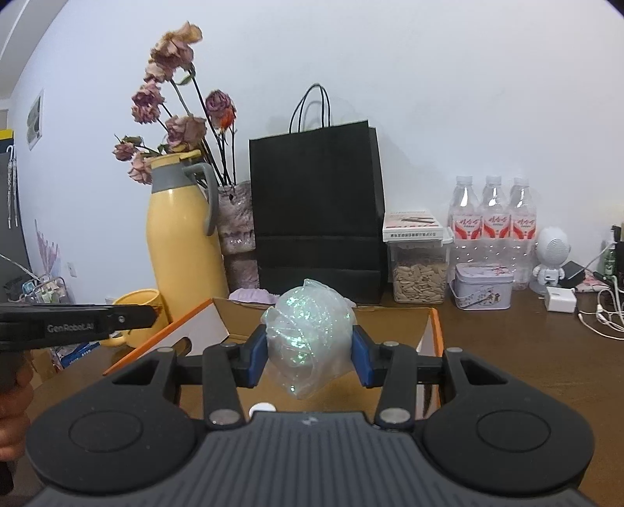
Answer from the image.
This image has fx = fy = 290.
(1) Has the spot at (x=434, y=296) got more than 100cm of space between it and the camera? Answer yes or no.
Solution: No.
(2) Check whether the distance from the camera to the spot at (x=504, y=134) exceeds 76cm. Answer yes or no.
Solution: No.
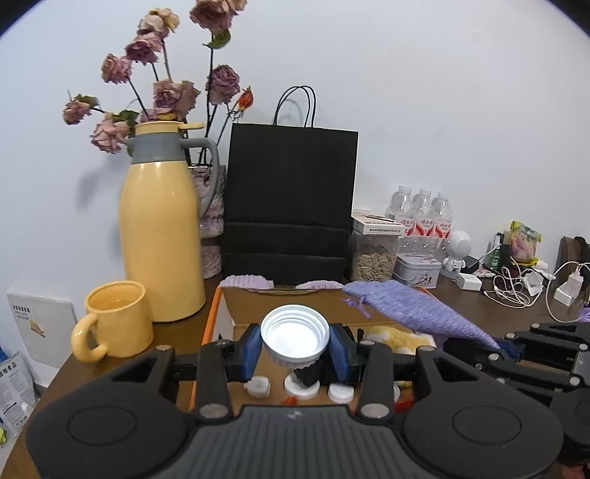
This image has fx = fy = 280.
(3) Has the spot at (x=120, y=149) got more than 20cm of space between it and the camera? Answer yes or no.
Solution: Yes.
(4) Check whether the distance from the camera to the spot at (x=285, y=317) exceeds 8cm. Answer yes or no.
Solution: Yes.
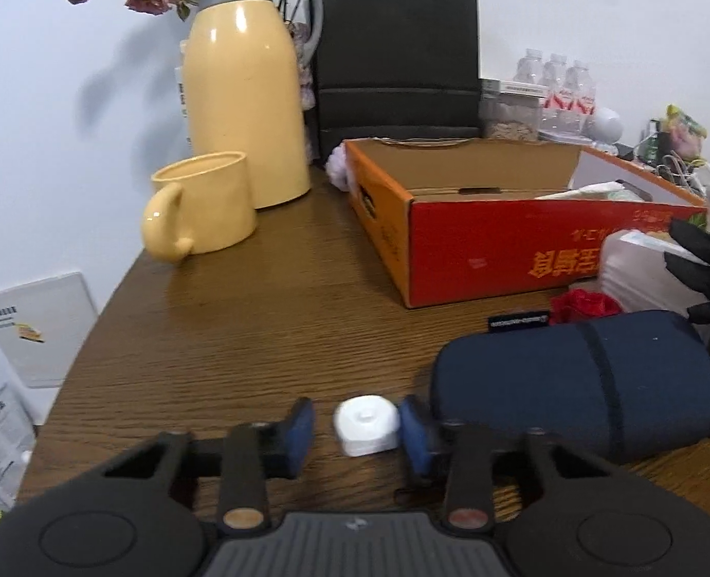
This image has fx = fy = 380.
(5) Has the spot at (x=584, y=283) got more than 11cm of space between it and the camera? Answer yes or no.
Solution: Yes.
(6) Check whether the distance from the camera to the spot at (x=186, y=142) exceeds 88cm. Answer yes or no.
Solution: No.
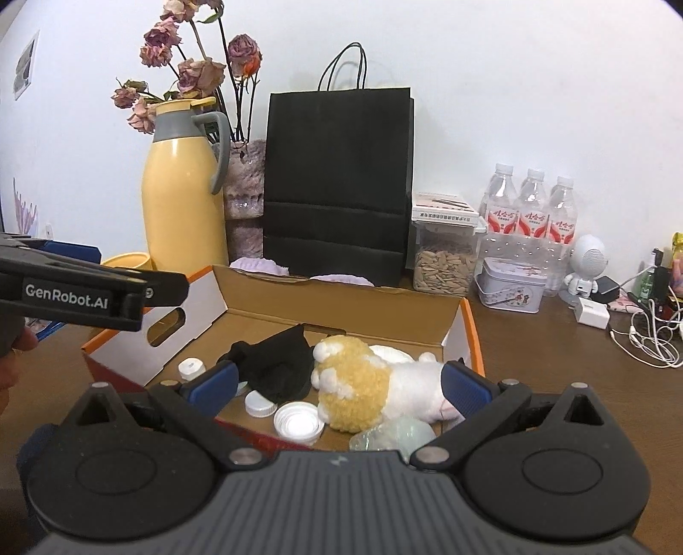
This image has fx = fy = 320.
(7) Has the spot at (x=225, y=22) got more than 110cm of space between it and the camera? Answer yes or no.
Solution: No.
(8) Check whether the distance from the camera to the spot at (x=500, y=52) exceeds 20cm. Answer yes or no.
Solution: Yes.
